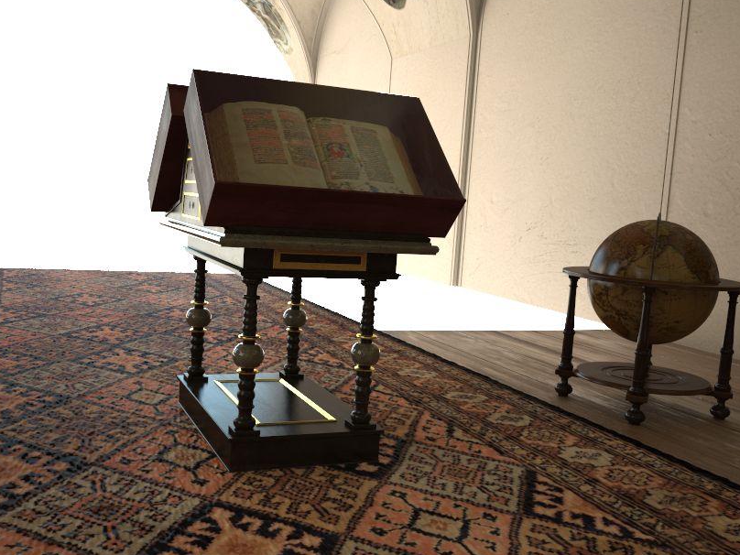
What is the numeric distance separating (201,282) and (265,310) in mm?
4406

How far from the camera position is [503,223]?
12.6m

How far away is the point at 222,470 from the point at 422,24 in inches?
483

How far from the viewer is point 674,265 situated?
5.52m

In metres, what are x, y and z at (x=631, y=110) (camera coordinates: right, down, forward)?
(3.24, -2.07, 10.10)

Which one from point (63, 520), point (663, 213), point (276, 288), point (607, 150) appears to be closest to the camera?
point (63, 520)

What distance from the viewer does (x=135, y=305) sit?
9.08 meters

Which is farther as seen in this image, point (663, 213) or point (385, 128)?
point (663, 213)

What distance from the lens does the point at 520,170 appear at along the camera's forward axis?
40.2ft

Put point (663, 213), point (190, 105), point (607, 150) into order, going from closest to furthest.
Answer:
point (190, 105), point (663, 213), point (607, 150)

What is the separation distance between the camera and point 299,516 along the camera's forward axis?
11.4 feet

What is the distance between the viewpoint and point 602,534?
352cm

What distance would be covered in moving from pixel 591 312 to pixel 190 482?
7883 mm

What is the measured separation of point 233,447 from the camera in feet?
13.0

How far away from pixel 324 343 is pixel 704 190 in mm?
4574

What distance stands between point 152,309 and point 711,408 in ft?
18.9

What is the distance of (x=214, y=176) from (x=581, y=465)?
253 cm

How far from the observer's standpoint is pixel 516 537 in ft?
11.2

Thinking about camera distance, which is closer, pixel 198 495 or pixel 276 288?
pixel 198 495

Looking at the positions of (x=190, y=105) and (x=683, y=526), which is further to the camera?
(x=190, y=105)

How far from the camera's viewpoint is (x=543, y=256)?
1168cm

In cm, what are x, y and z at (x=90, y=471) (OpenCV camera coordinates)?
(-133, 92, 384)

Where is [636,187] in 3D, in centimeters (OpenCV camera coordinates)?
(326, -111, 1000)
